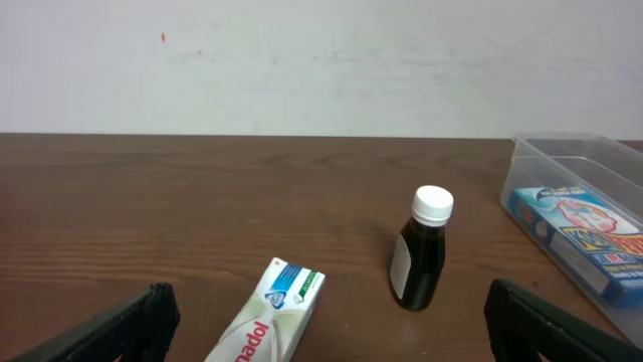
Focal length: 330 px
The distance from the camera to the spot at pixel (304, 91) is 579 mm.
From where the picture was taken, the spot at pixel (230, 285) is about 313 mm away.
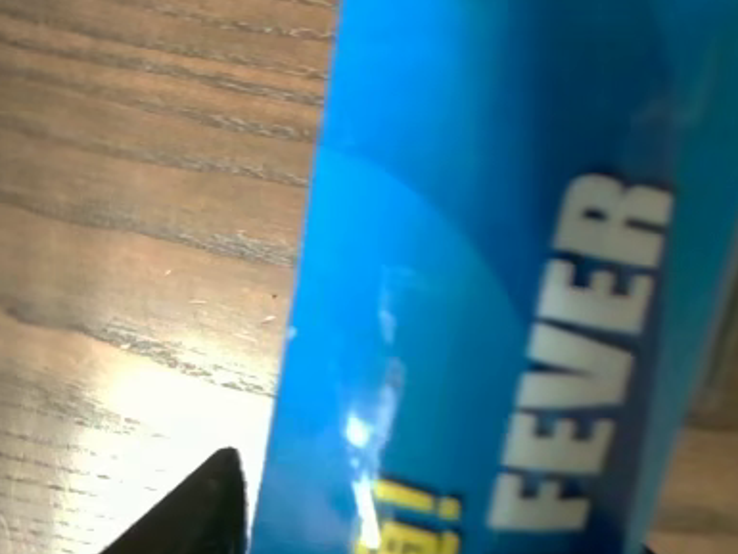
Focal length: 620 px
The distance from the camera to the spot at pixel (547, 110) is 52 mm.
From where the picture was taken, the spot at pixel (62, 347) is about 148 mm away.
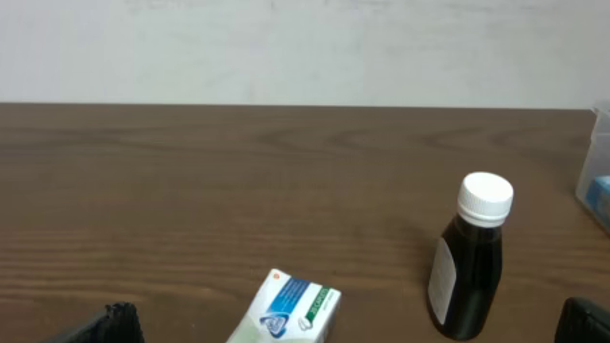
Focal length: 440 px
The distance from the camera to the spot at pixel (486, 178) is 251 mm.
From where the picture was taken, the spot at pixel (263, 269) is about 350 mm away.
